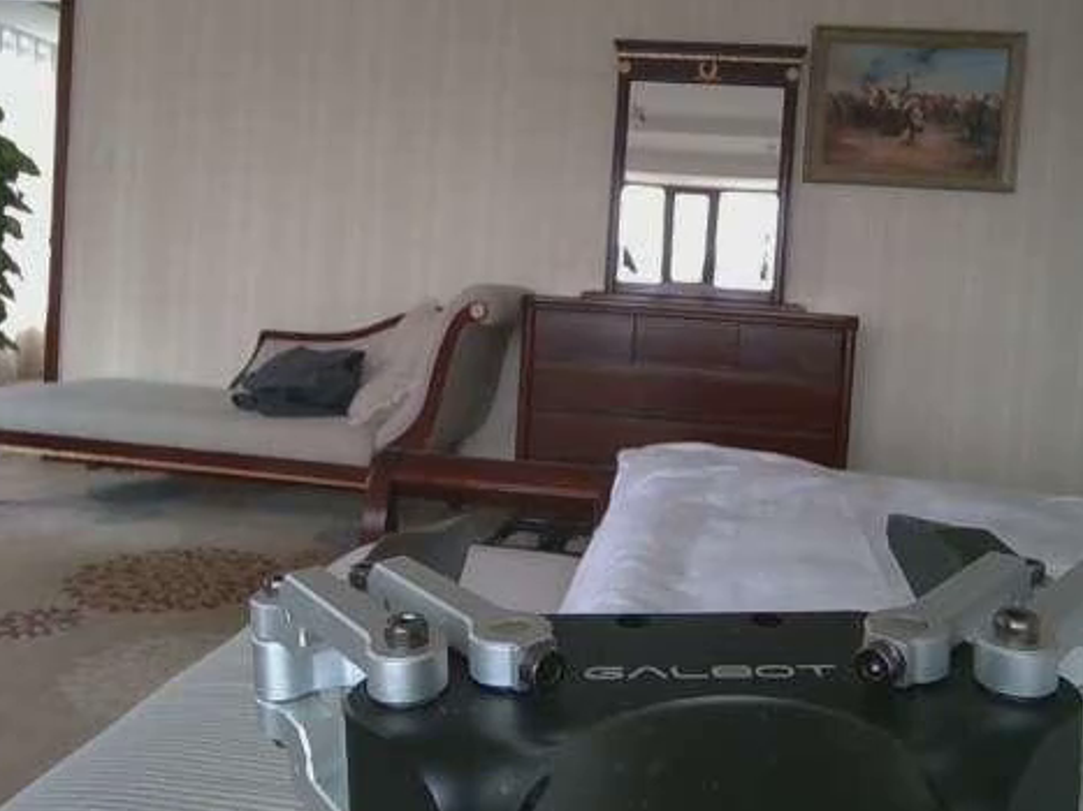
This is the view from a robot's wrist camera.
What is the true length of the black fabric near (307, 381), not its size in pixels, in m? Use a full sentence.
Measured along its longest side, the black fabric near (307, 381) is about 0.451 meters.
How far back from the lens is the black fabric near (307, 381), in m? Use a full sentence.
The black fabric near (307, 381) lies at roughly 3.246 meters from the camera.
